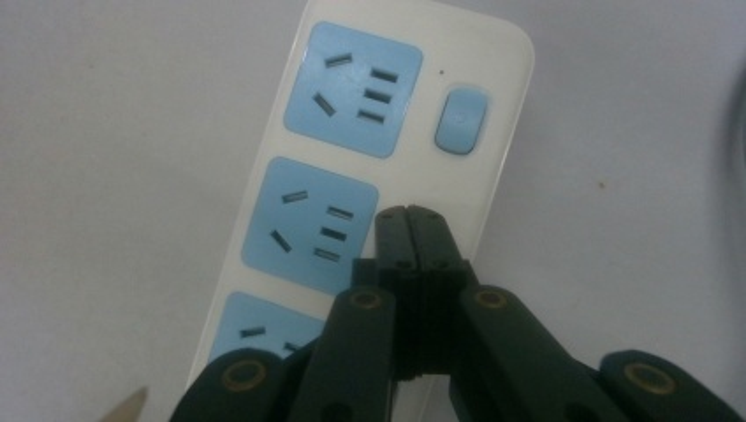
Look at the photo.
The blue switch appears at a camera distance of 10.3 centimetres.
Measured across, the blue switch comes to 1.1 centimetres.
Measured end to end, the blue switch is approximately 1.8 centimetres.
